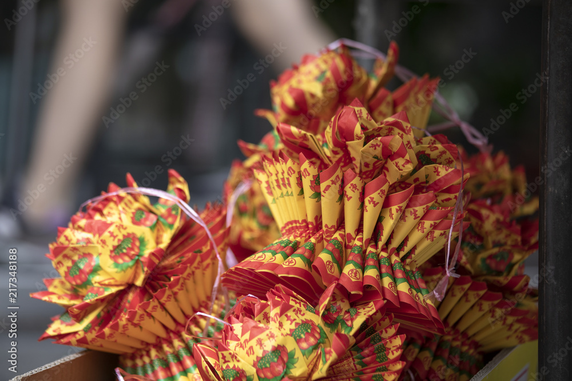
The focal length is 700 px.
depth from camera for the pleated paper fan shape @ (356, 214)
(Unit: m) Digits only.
0.534
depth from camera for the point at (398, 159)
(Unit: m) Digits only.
0.527
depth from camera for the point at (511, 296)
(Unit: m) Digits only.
0.612
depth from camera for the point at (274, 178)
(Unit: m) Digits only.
0.568
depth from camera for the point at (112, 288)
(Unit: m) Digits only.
0.567
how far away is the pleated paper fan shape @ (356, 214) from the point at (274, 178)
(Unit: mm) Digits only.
77
